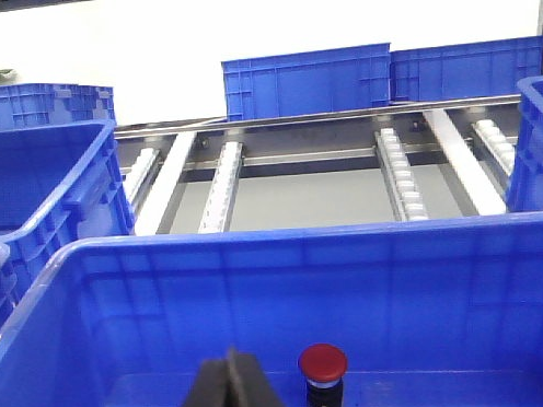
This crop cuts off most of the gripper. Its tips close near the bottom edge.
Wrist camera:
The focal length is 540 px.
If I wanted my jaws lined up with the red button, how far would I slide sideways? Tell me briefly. Probably 80 millimetres right.
